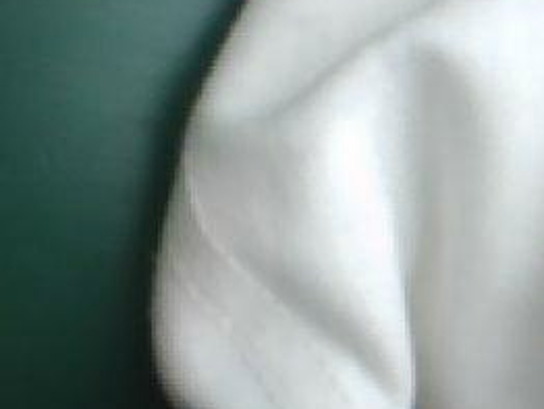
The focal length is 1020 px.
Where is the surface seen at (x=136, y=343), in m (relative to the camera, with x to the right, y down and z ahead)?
(-0.015, 0.016, 0.117)

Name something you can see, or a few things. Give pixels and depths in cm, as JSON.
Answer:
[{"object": "T-shirt", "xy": [354, 326], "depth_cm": 11.0}]

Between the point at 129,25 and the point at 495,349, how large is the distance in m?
0.06

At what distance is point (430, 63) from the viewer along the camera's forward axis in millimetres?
114

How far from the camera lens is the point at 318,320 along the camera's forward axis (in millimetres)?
110

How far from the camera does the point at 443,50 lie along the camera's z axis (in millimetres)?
114

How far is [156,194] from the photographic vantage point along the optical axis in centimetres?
11.6

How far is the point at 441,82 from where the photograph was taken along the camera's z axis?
0.12m

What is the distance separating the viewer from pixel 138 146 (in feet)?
0.38

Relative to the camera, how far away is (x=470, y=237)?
0.12 m

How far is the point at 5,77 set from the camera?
0.11 meters

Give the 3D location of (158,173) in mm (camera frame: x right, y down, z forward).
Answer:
(-13, -3, 115)

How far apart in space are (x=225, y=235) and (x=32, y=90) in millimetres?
25

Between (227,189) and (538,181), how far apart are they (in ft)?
0.12
